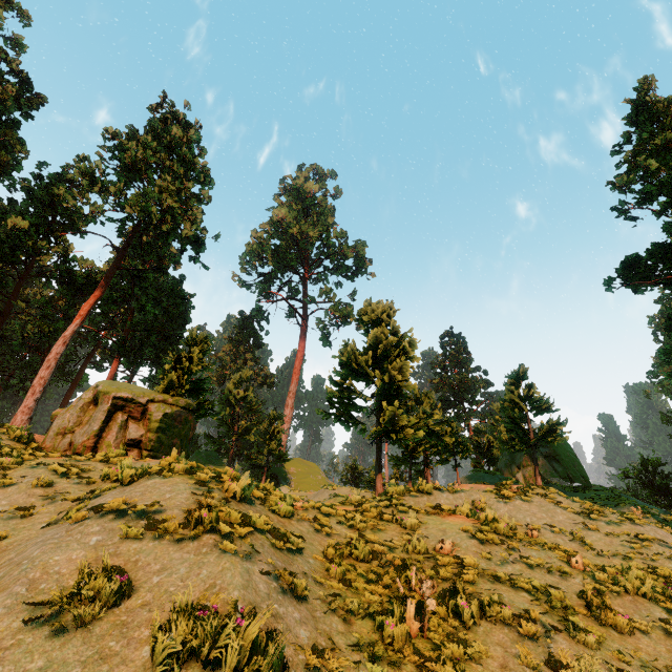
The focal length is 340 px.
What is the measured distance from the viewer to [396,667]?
427cm

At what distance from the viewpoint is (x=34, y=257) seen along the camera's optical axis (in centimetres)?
3031

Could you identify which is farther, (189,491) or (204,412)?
(204,412)

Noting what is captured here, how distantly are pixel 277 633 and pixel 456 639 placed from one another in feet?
9.62

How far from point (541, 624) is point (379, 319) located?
14098 mm

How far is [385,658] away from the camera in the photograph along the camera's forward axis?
4363 mm

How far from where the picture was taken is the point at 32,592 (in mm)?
4000

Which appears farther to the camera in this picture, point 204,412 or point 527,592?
point 204,412

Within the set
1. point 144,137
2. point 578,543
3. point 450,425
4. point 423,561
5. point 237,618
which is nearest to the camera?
point 237,618

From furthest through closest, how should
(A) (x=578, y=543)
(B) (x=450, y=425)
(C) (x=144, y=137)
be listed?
(C) (x=144, y=137)
(B) (x=450, y=425)
(A) (x=578, y=543)

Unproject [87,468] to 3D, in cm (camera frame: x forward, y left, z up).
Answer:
(852, 629, -337)

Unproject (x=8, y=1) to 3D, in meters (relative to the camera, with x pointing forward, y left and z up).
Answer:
(31.88, 31.03, 31.73)

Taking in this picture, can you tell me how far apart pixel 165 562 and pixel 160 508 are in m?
1.35

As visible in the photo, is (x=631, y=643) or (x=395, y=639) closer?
(x=395, y=639)

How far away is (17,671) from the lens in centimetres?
318

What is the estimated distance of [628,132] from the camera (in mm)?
19594

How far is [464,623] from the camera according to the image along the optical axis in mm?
5391

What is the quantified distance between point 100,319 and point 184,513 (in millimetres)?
35790

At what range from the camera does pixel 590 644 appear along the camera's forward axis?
5109 mm

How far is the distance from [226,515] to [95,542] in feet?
6.39

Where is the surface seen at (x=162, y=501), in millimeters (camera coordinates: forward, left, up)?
(6195, 3204, -3049)

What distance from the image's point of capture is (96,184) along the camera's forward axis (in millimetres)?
23922

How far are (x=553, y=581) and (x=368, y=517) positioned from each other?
449 centimetres
